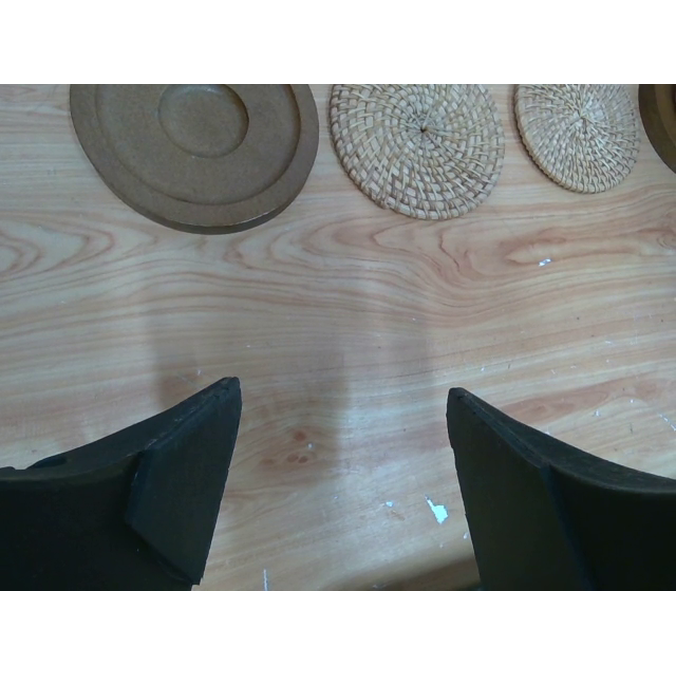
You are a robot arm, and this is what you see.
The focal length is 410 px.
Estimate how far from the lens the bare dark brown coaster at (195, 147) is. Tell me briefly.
194 millimetres from the camera.

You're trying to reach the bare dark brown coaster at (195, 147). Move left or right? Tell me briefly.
Looks like left.

